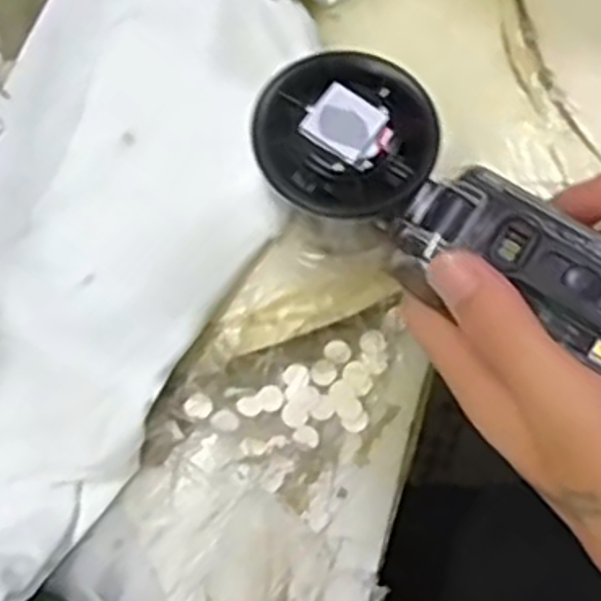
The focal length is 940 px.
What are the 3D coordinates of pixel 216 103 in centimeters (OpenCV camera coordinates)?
(-3.1, -7.5, 36.6)

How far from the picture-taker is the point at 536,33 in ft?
1.21

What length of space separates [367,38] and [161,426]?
172mm

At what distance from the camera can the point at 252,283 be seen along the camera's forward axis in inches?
13.63

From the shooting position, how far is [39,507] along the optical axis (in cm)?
34.1

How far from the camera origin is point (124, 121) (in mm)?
370

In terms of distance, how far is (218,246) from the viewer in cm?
34.1

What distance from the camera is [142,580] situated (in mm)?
338

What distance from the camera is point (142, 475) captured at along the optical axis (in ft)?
1.14

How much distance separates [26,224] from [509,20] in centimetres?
20.4

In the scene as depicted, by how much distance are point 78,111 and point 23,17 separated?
0.06 metres

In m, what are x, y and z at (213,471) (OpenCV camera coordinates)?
(-0.031, 0.063, 0.345)

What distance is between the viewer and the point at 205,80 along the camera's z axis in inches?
14.61

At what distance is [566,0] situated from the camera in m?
0.37

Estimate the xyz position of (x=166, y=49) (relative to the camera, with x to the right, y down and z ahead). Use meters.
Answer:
(-0.051, -0.098, 0.379)

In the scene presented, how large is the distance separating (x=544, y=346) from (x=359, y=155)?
81mm
